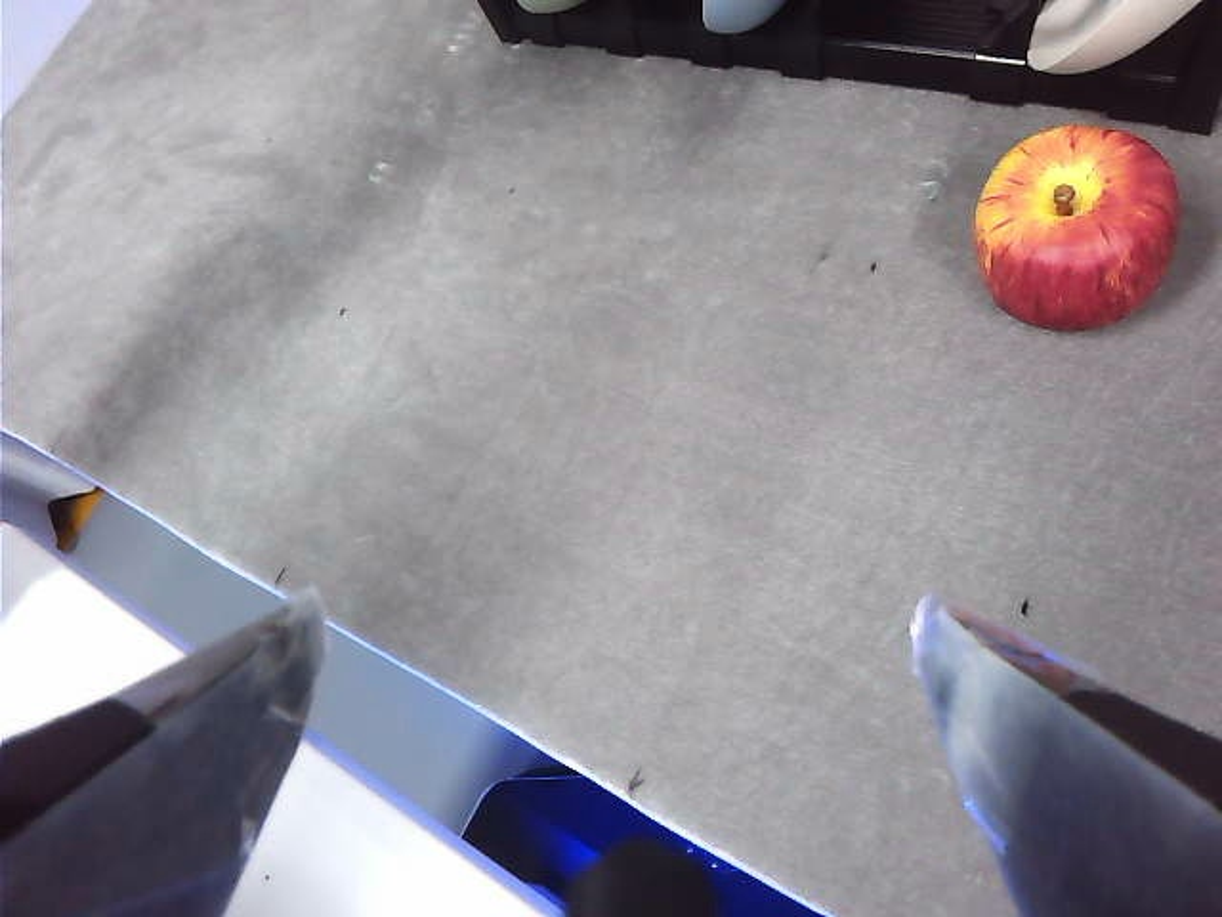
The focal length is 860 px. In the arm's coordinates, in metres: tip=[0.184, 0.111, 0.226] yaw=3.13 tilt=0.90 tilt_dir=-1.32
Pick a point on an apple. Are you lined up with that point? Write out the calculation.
Apple: pixel (1074, 224)
Where the gripper would land if lowered straight down: (805, 792)
Gap right in the picture ~ 0.119 m
Gap up in the picture ~ 0.177 m
Picture right, in the arm's axes = (cos(yaw), sin(yaw)) = (cos(3.13), sin(3.13)) = (-1.000, 0.012)
Picture up, in the arm's axes = (-sin(yaw), cos(yaw)) = (-0.012, -1.000)
Move = gap right * picture right + gap up * picture up = 0.119 * (-1.000, 0.012) + 0.177 * (-0.012, -1.000) = (-0.121, -0.176) m
Goal = tip + move = (0.184, 0.111) + (-0.121, -0.176) = (0.063, -0.065) m
Length of the move = sqrt((-0.121)**2 + (-0.176)**2) = 0.214 m
Lined up (within 0.02 m)? 0.214 >= 0.02, so no
